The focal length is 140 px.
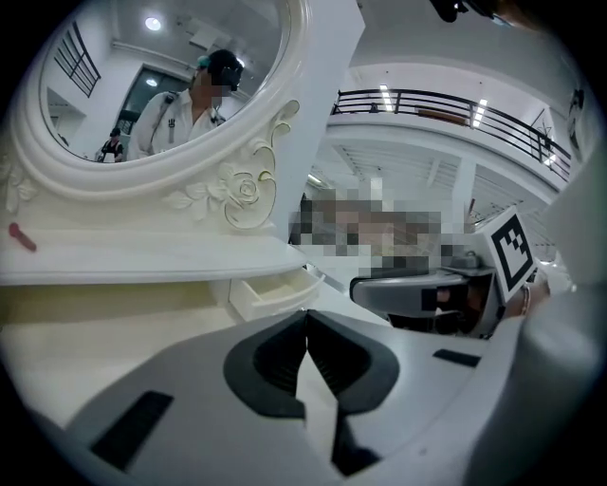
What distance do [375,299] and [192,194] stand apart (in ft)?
0.951

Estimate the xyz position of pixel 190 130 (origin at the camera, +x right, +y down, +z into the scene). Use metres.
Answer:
(-0.185, -0.183, 0.159)

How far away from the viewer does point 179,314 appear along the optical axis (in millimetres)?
159

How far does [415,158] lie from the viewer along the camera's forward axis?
194.3 cm

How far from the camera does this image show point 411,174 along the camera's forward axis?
2.525 metres

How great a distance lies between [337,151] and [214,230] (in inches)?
128.36

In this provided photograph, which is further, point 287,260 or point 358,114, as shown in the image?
point 358,114

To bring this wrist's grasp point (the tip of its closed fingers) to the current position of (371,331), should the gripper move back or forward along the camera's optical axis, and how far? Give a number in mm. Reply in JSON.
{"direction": "back", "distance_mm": 42}

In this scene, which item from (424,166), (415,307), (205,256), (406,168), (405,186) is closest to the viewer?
(415,307)

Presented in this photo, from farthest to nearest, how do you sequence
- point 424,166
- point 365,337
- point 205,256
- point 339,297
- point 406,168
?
1. point 406,168
2. point 424,166
3. point 339,297
4. point 205,256
5. point 365,337

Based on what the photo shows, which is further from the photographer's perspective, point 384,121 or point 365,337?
point 384,121

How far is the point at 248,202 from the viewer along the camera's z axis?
0.260 meters

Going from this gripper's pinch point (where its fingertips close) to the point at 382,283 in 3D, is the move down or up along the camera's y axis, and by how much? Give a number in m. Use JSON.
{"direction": "up", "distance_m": 0.019}

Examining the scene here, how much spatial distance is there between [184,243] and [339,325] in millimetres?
236

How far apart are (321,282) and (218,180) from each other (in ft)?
0.850

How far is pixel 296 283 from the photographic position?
29.7 centimetres

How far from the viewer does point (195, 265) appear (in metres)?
0.145

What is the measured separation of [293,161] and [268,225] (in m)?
0.191

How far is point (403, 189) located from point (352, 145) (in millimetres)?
2122

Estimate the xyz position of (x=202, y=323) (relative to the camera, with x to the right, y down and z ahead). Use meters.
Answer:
(-0.148, 0.116, 0.166)

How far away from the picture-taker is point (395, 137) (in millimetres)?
1613

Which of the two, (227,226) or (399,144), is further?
(399,144)

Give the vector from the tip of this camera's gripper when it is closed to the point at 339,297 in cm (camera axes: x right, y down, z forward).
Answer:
(8.5, 9.2, 25.5)

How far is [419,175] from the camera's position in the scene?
7.778ft

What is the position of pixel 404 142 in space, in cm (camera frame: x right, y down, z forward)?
(143.5, -144.5, 155.9)

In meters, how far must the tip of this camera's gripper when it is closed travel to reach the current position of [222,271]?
0.120

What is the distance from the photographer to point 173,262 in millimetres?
131
